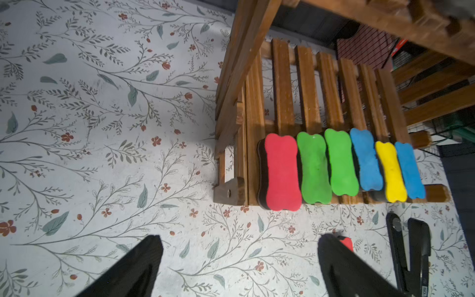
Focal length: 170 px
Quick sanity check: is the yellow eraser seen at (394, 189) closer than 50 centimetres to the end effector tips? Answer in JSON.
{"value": true}
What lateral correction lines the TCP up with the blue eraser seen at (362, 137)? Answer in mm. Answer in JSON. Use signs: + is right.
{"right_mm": 152}
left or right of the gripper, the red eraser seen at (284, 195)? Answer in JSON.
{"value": "right"}
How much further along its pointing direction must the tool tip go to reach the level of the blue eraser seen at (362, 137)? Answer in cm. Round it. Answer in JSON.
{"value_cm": 12}
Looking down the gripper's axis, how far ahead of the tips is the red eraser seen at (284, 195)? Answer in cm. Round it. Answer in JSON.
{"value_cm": 6}
